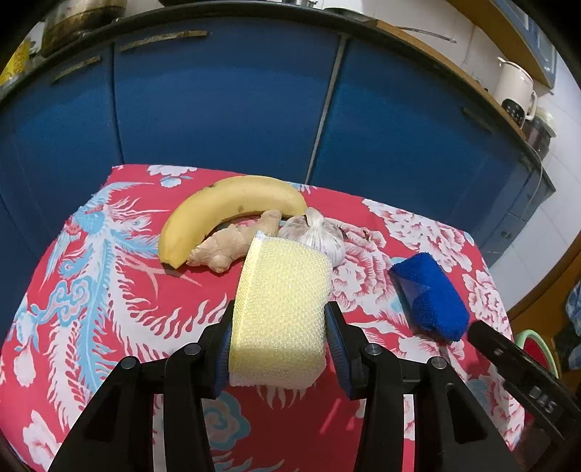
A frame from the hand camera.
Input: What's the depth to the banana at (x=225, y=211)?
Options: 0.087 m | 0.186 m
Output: 0.186 m
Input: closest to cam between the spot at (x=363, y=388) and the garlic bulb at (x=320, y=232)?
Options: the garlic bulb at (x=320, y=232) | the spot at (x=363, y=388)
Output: the spot at (x=363, y=388)
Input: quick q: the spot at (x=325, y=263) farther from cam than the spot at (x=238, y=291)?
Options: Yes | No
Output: Yes
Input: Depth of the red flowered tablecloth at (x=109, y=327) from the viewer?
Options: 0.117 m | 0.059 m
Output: 0.117 m
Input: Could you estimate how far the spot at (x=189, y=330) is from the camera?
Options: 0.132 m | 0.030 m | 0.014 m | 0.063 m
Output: 0.132 m
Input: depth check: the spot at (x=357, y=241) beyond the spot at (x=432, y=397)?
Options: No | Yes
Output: Yes
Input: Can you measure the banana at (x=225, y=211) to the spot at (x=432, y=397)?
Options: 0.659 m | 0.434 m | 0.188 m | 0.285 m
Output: 0.188 m
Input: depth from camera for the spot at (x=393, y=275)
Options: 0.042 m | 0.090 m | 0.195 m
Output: 0.195 m
